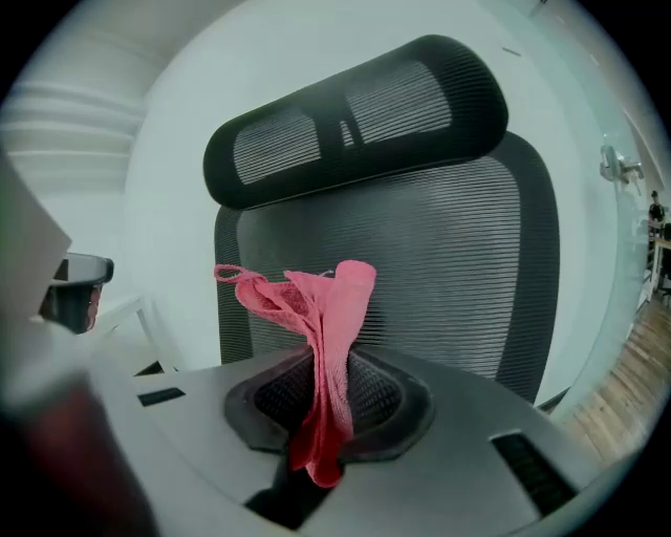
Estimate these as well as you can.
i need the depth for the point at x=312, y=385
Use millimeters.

88 mm.

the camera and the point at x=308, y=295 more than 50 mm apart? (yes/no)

Yes.

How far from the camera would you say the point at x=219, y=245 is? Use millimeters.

269 mm.

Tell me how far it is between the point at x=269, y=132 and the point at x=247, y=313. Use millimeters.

271 mm.

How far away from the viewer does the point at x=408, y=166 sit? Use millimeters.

142 mm.

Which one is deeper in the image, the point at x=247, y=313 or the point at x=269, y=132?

The point at x=247, y=313.

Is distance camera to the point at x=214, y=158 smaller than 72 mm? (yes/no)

No.

